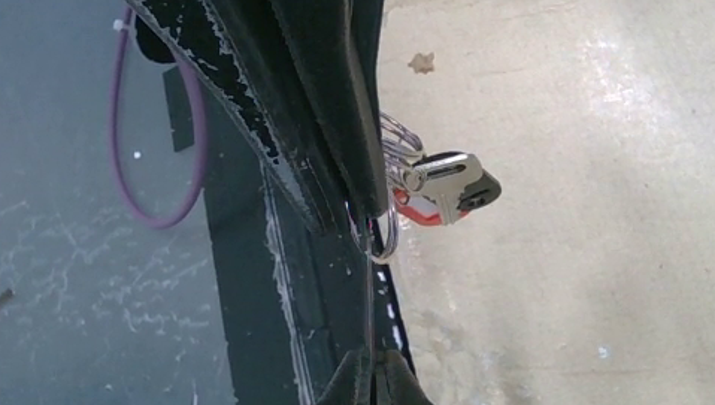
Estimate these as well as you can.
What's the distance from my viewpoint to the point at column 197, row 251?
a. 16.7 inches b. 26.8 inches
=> a
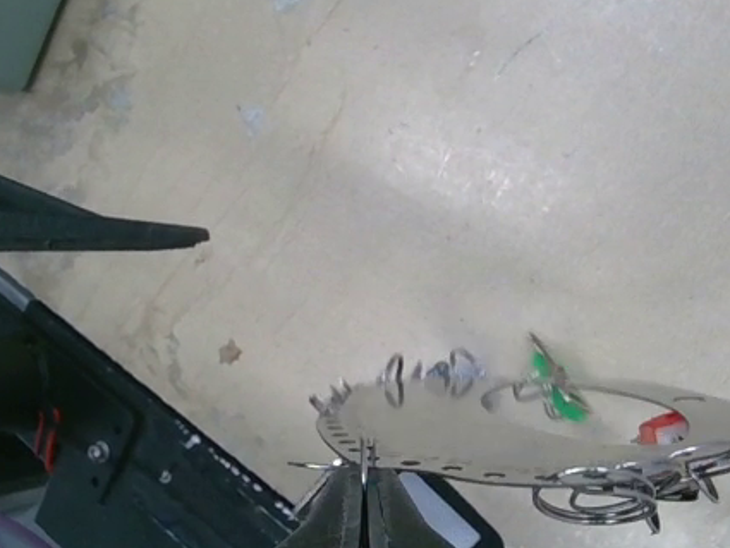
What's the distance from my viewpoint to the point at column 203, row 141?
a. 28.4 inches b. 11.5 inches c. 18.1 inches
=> c
